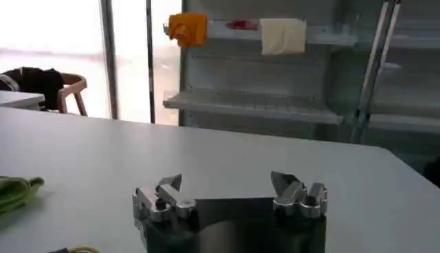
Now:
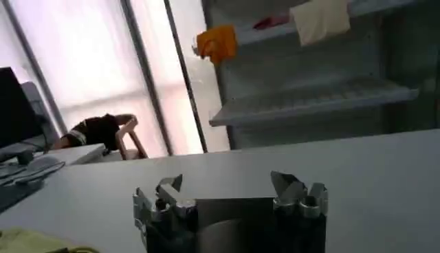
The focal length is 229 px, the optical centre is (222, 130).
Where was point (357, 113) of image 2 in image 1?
[295, 127]
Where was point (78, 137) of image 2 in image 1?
[7, 84]
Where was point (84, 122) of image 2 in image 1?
[20, 70]
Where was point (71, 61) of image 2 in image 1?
out of view
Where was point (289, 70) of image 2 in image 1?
[248, 74]
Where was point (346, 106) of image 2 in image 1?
[286, 116]
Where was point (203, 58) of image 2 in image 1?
[171, 38]
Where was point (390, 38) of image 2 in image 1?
[334, 71]
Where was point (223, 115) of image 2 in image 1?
[178, 99]
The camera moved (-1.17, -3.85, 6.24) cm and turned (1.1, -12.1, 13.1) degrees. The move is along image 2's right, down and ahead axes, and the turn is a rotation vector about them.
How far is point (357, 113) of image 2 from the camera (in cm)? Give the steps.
Same point in image 1: (295, 127)
Lens distortion: small
Corrected for the turn = (295, 127) rotated by (-1.1, 12.1, -13.1) degrees = (350, 107)
Disparity in x = 350 - 357 = -7 px, too small to triangulate
Depth ≈ 129.5 cm
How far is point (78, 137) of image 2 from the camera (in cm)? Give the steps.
Same point in image 1: (7, 84)
Lens distortion: small
Corrected for the turn = (7, 84) rotated by (-1.1, 12.1, -13.1) degrees = (81, 132)
Disparity in y = 132 - 137 = -5 px, too small to triangulate
Depth ≈ 176.5 cm
